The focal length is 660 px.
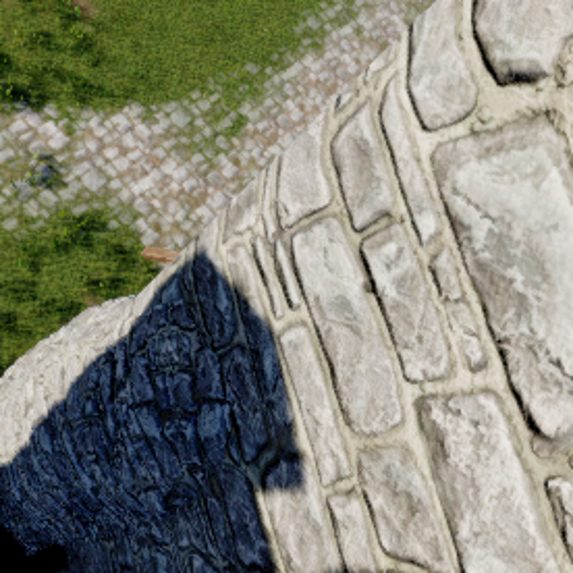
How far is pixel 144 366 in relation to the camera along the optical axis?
5.77 m

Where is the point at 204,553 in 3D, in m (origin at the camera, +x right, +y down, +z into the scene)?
(-0.71, 2.33, 5.85)

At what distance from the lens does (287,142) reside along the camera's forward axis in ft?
56.1

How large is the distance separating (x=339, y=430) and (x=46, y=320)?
35.3ft

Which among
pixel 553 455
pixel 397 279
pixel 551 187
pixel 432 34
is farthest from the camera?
pixel 397 279

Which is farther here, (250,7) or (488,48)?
(250,7)

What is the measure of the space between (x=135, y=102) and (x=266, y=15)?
16.3 ft

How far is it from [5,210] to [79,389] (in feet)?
24.4

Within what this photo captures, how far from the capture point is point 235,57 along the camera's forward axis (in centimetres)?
1709

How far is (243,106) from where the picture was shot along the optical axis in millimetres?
16768

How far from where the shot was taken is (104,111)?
1499 centimetres

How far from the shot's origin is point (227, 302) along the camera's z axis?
4.58 meters

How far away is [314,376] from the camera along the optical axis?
12.4ft

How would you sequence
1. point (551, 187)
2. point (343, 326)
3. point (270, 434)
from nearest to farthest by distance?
point (551, 187), point (343, 326), point (270, 434)

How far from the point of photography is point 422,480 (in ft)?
10.2

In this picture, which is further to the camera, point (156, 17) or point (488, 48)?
point (156, 17)

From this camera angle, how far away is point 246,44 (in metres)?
17.4

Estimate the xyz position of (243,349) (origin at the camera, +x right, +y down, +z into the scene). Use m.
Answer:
(-0.28, 0.42, 4.49)

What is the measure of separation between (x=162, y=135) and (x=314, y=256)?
1275 centimetres

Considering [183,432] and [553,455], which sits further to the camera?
[183,432]

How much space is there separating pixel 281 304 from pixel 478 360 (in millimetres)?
1527

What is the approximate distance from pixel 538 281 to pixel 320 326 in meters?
1.48

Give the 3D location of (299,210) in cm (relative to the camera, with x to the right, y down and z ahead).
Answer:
(8, -42, 360)
